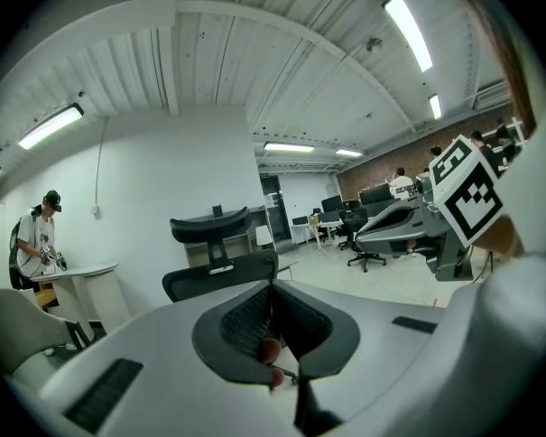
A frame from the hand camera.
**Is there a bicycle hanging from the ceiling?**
No, there isn't.

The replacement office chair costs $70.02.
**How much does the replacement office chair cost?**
The replacement office chair costs $70.02.

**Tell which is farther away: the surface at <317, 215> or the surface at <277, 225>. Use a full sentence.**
Of the surface at <317, 215> and the surface at <277, 225>, the one sitting further away is the surface at <277, 225>.

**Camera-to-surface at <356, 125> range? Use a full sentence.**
The estimated depth of the surface at <356, 125> from the camera is 8.7 feet.

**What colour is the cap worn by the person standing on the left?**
Black

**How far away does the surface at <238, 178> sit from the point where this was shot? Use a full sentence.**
The surface at <238, 178> lies at roughly 5.0 feet from the camera.

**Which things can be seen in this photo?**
There are office chairs, desks, monitors, several people, ceiling lights and a black-and-white patterned marker.

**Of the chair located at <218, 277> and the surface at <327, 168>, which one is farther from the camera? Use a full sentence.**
Seen from the camera, of the surface at <327, 168> and the chair located at <218, 277> the further one is the surface at <327, 168>.

